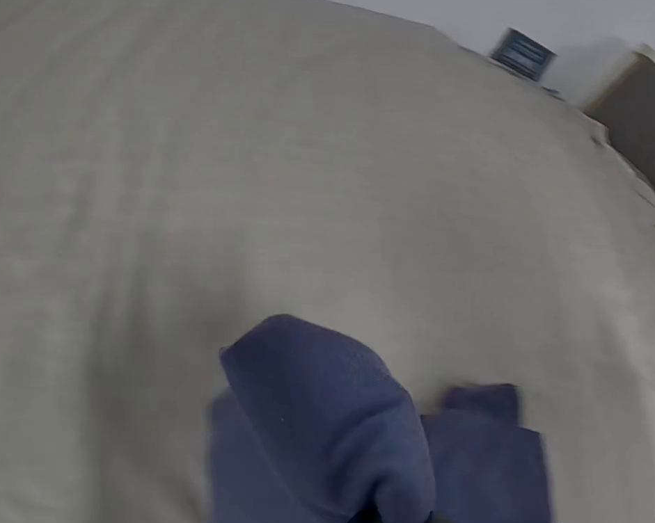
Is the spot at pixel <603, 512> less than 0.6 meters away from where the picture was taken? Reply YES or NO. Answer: YES
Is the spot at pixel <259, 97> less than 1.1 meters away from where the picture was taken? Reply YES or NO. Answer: YES
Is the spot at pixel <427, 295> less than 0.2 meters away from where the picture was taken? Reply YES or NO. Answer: NO
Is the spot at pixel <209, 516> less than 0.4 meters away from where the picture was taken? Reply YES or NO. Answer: YES
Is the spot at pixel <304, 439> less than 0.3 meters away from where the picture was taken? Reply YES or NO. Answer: YES
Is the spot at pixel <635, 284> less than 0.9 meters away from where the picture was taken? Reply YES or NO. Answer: YES
